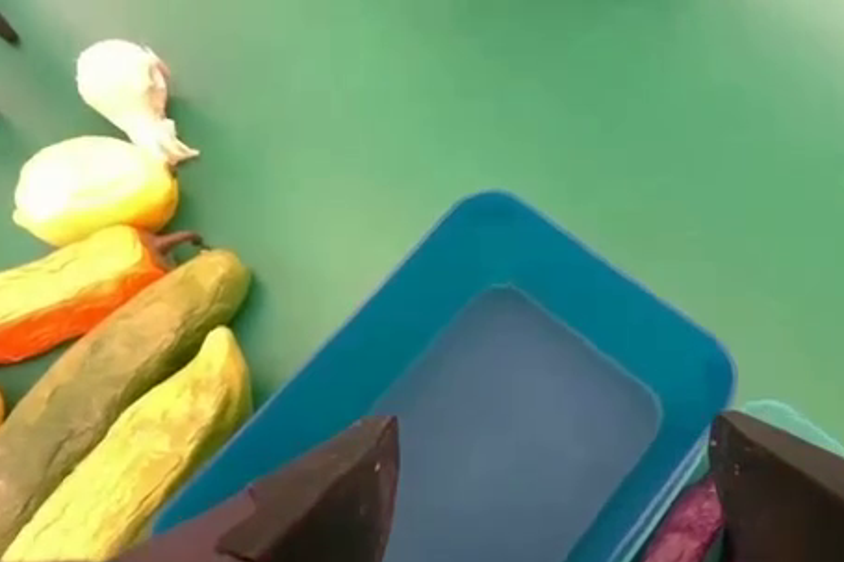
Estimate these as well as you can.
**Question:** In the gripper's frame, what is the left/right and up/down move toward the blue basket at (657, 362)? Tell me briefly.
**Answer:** Move the gripper 0.055m right and 0.048m down.

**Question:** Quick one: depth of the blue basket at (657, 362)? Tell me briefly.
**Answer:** The depth at the blue basket at (657, 362) is 0.261m.

